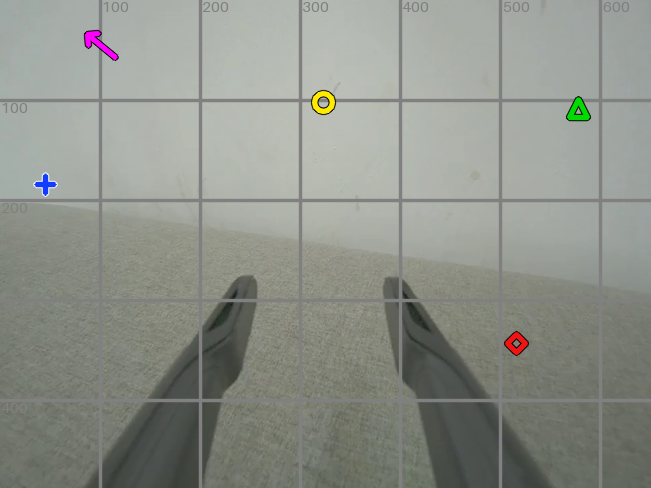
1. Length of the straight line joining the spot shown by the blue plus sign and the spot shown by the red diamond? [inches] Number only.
30.3
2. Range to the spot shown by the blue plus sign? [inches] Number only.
23.7
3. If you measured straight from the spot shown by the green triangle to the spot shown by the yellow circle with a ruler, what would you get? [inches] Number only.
9.5
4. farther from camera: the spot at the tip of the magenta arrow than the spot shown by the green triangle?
yes
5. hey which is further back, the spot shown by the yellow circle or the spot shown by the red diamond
spot shown by the yellow circle
